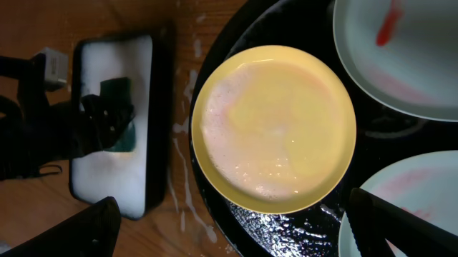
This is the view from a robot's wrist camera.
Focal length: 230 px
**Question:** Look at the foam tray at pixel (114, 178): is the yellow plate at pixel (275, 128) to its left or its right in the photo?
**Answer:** right

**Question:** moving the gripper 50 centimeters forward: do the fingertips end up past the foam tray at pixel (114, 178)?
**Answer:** yes

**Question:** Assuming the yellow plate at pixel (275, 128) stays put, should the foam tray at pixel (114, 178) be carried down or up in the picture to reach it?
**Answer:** up

